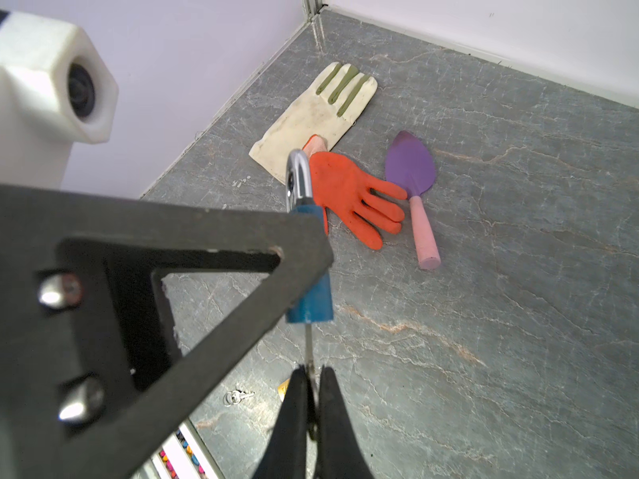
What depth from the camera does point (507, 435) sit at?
0.296 m

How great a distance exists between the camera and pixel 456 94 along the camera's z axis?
455 millimetres

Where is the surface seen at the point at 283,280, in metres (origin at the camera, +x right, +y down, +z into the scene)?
(-0.010, 0.010, 0.074)

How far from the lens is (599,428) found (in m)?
0.285

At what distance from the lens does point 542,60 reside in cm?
44.0

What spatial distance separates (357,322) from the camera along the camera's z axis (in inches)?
14.30

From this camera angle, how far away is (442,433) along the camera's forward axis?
30.7 centimetres

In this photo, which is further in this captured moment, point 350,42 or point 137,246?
point 350,42

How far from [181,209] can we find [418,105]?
1.613 ft

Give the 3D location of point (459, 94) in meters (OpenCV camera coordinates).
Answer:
(0.234, -0.229, 0.453)

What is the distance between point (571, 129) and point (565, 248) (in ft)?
0.575

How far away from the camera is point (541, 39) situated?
426 mm

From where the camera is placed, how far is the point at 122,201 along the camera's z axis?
6.2 cm

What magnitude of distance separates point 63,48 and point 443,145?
1.474 feet

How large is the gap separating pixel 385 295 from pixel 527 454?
199 mm

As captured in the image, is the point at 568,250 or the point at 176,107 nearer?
the point at 568,250

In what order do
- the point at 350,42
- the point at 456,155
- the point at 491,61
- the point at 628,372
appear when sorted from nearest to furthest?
the point at 628,372 < the point at 456,155 < the point at 491,61 < the point at 350,42

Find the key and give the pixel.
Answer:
[308, 346]
